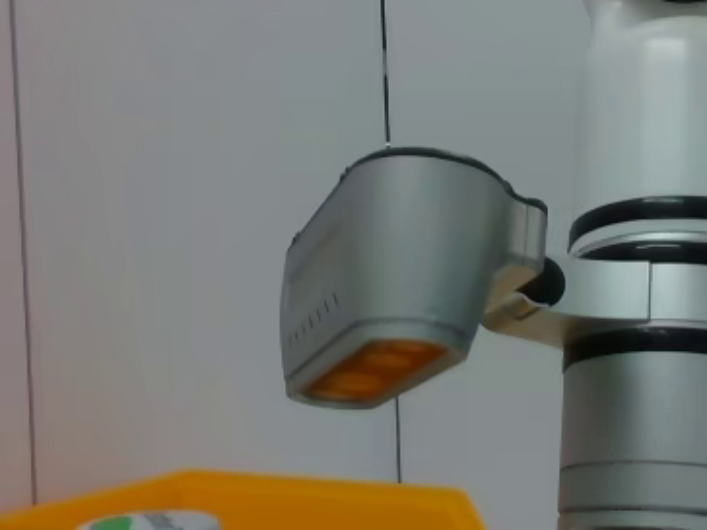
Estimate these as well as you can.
Distance between the surface at (408, 72) and the surface at (193, 329) please
No need to be exact.
Approximately 331 mm.
Distance between the surface at (449, 449) and the surface at (410, 459) please
No need to be exact.
Approximately 36 mm.
Distance between the surface at (540, 476) and the surface at (282, 70) please
No need to be exact.
Approximately 368 mm.
